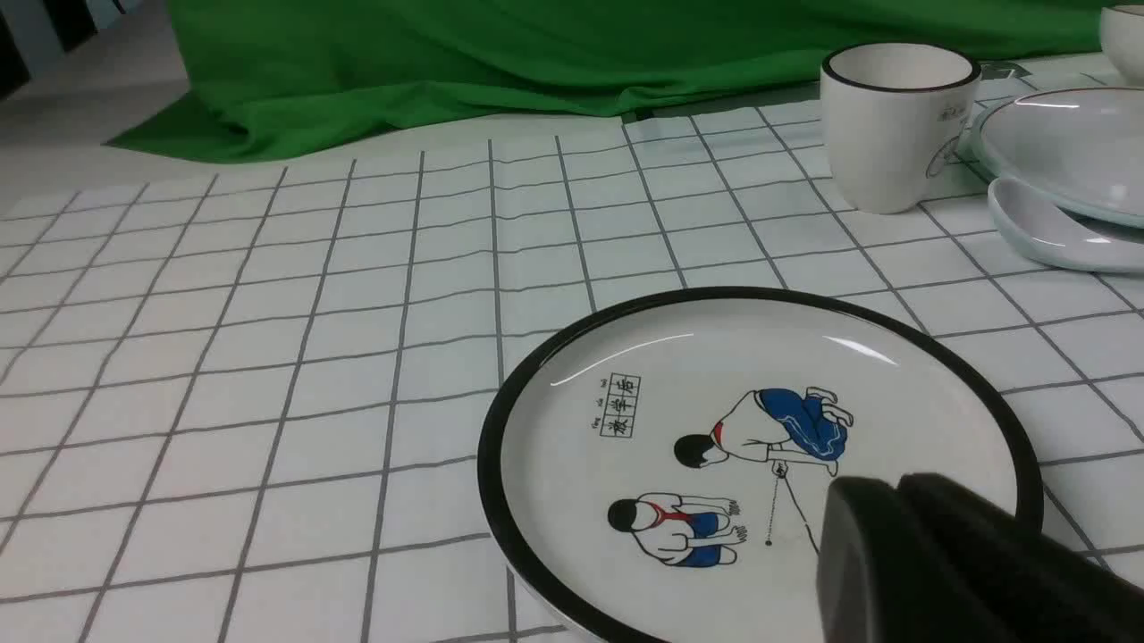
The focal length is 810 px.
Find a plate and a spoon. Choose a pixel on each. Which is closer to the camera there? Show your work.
Plate: at (681, 421), depth ≈ 32.9 cm
Spoon: at (1038, 229), depth ≈ 42.3 cm
Compare the depths: 32.9 < 42.3
Answer: plate
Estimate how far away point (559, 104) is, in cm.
61.7
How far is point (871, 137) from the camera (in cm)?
42.7
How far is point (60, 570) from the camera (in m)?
0.29
